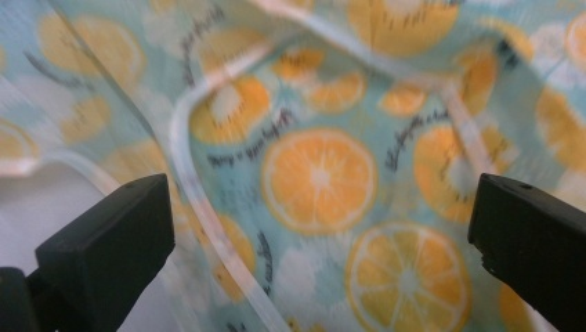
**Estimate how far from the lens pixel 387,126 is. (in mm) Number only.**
147

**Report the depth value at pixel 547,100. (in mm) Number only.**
149

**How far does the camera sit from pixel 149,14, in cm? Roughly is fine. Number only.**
18

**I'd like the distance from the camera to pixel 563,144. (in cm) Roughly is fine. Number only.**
14

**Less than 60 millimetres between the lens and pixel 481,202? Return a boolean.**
False

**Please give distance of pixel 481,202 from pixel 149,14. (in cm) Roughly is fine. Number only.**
20

